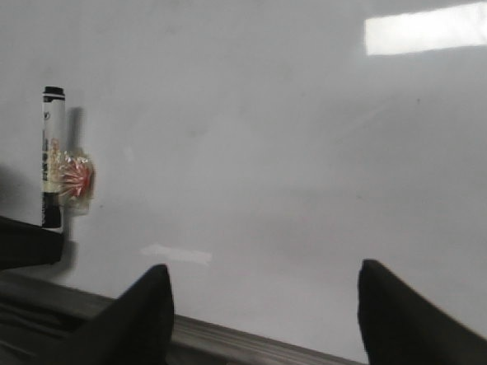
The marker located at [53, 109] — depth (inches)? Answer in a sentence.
I'd estimate 12.2 inches.
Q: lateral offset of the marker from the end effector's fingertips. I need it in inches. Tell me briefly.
Looks like 6.3 inches to the left.
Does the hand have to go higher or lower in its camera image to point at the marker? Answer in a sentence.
I'd say up.
